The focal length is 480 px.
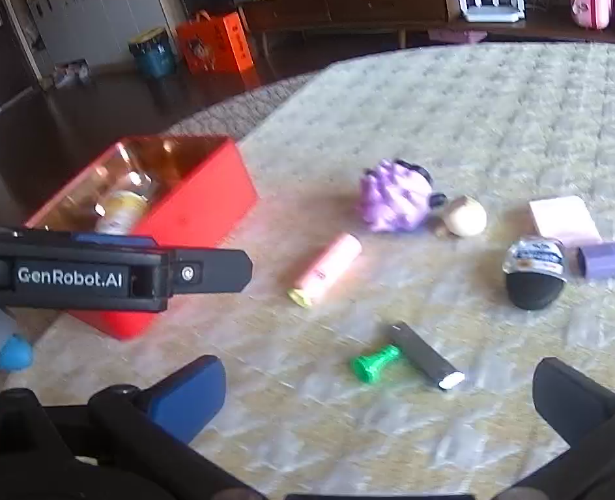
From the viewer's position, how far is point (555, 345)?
234mm

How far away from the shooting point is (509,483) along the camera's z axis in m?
0.188

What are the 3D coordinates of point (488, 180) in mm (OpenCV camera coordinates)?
(140, -55, 359)

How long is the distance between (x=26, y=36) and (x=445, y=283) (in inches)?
222.41

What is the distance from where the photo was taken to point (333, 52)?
218.4 centimetres

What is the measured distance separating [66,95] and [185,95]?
6.464 ft

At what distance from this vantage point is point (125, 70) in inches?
134.41

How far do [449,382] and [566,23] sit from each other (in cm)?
171.2

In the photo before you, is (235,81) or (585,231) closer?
(585,231)

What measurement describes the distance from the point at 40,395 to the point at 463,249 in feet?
1.095

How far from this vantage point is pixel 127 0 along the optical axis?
2.878m

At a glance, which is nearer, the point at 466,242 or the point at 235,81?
the point at 466,242

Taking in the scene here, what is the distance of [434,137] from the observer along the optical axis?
0.431m

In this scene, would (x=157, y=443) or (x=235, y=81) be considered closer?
(x=157, y=443)

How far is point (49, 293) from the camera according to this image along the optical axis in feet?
0.451

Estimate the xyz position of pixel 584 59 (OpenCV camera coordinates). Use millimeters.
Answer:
(326, -233, 483)

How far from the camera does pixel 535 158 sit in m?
0.363

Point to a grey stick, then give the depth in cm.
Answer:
(428, 354), 25.0 cm
